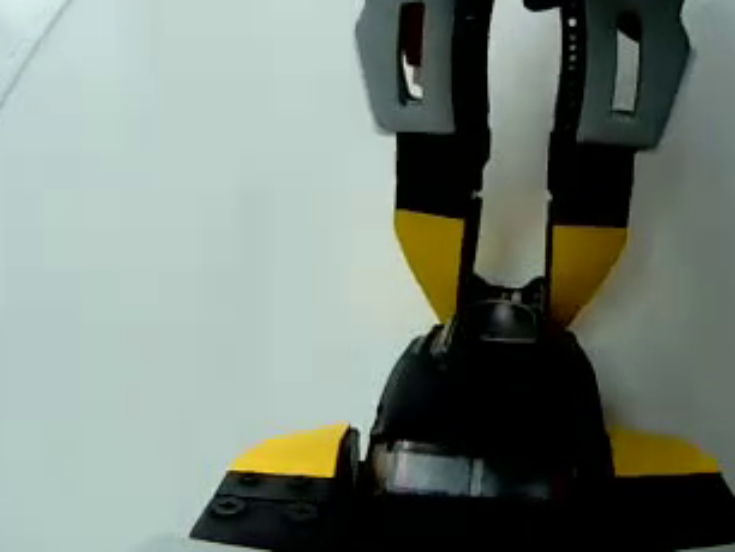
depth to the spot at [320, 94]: 9.2 inches
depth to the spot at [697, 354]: 6.0 inches
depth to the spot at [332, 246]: 8.0 inches
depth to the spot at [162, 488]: 7.3 inches
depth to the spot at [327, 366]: 7.4 inches
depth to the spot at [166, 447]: 7.5 inches
